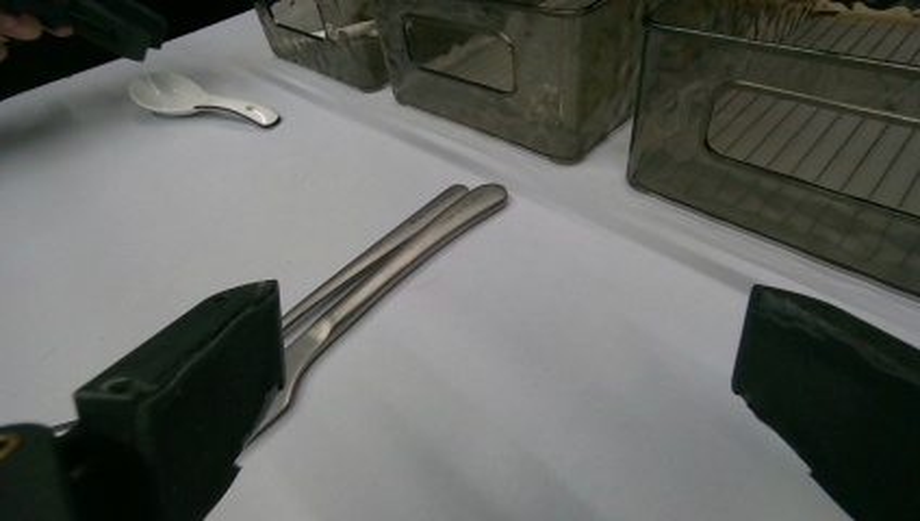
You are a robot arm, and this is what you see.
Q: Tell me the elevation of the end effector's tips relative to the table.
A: 6.3 cm.
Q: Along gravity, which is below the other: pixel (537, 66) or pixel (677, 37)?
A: Pixel (537, 66).
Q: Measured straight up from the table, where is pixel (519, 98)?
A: 3.0 cm.
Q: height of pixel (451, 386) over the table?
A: 0.0 cm.
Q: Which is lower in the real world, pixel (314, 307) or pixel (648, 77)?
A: Pixel (314, 307).
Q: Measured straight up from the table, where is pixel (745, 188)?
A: 1.9 cm.
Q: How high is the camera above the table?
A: 14.8 cm.
